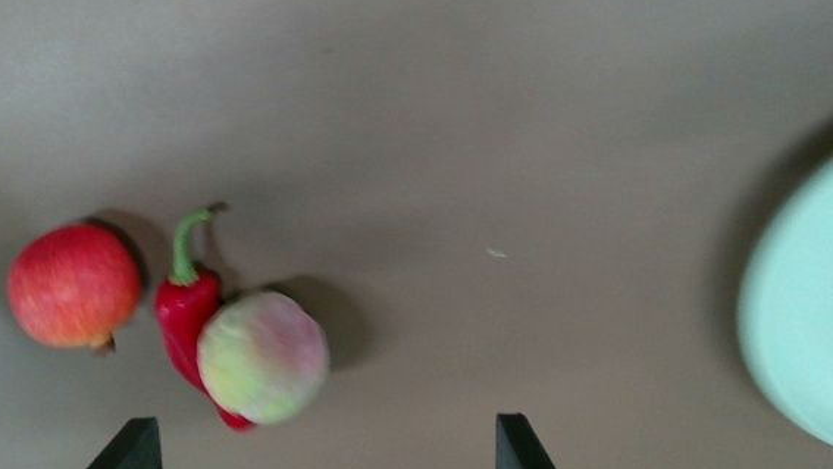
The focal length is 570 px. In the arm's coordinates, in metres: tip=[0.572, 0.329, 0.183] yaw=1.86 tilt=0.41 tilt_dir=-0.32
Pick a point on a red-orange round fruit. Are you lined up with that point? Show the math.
Red-orange round fruit: pixel (74, 283)
Going straight down, the gripper lands at: (422, 184)
Offset right in the image ≈ -0.205 m
Offset up in the image ≈ -0.061 m
Image right, in the arm's axes = (cos(yaw), sin(yaw)) = (cos(1.86), sin(1.86)) = (-0.285, 0.958)
Image up, in the arm's axes = (-sin(yaw), cos(yaw)) = (-0.958, -0.285)
Move = offset right · image right + offset up · image up = -0.205 · (-0.285, 0.958) + (-0.061) · (-0.958, -0.285) = (0.117, -0.179) m
Goal = tip + move = (0.572, 0.329) + (0.117, -0.179) = (0.689, 0.150) m
Length of the move = √(0.117² + (-0.179)²) = 0.214 m
Lined up (within 0.02 m)? 0.214 ≥ 0.02, so no
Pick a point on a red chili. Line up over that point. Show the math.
Red chili: pixel (188, 300)
Going straight down, the gripper lands at: (422, 184)
Offset right in the image ≈ -0.144 m
Offset up in the image ≈ -0.081 m
Image right, in the arm's axes = (cos(yaw), sin(yaw)) = (cos(1.86), sin(1.86)) = (-0.285, 0.958)
Image up, in the arm's axes = (-sin(yaw), cos(yaw)) = (-0.958, -0.285)
Move = offset right · image right + offset up · image up = -0.144 · (-0.285, 0.958) + (-0.081) · (-0.958, -0.285) = (0.119, -0.115) m
Goal = tip + move = (0.572, 0.329) + (0.119, -0.115) = (0.691, 0.214) m
Length of the move = √(0.119² + (-0.115)²) = 0.165 m
Lined up before moving (within 0.02 m)? 0.165 ≥ 0.02, so no
